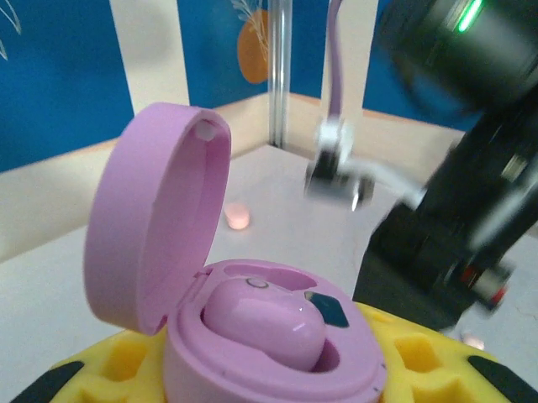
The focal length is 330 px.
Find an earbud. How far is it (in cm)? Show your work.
Pixel: (250, 311)
Edge pixels: (212, 293), (324, 344)
Size in the image = sqrt((324 - 212)^2 + (344 - 293)^2) = 123 px
True size: about 2.0 cm
Depth = focal length * true size / size in the image = 330 * 2.0 / 123 = 5.4 cm
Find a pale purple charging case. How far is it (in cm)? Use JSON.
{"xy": [171, 149], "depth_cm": 4.2}
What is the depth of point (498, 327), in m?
0.405
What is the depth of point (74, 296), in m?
0.445
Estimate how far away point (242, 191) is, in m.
0.683
